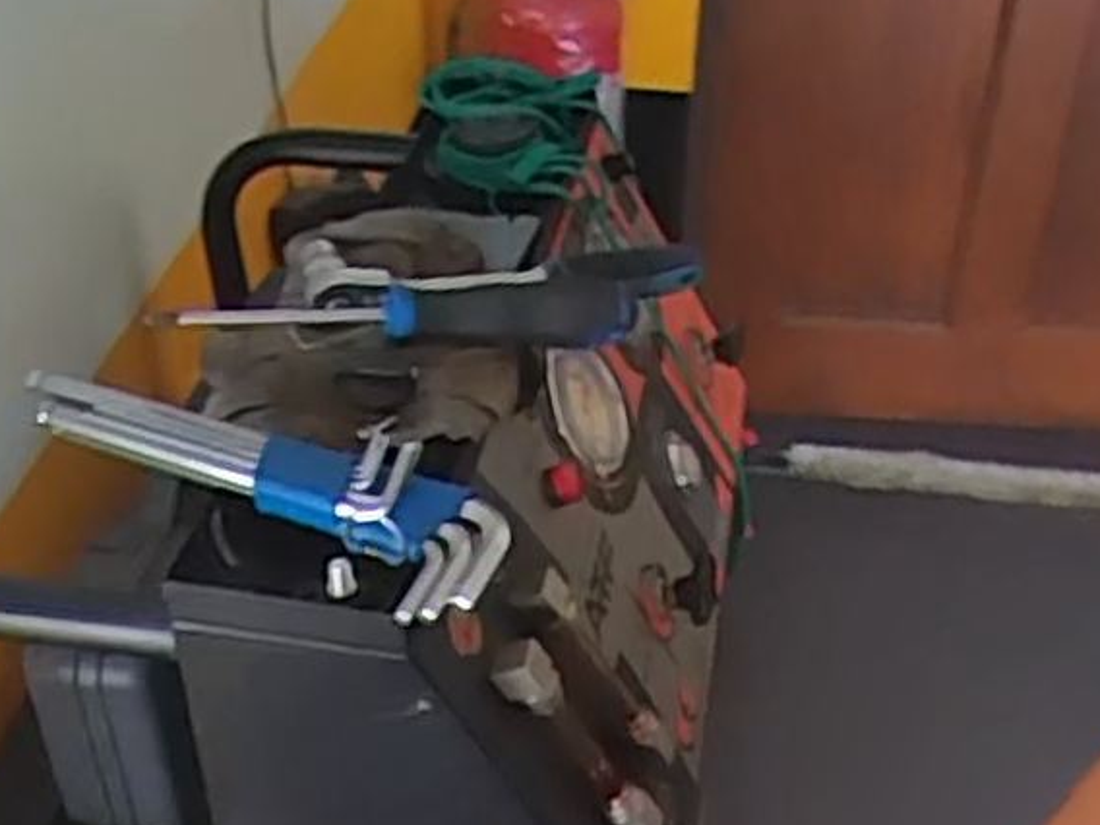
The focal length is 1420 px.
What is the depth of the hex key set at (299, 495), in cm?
55.7
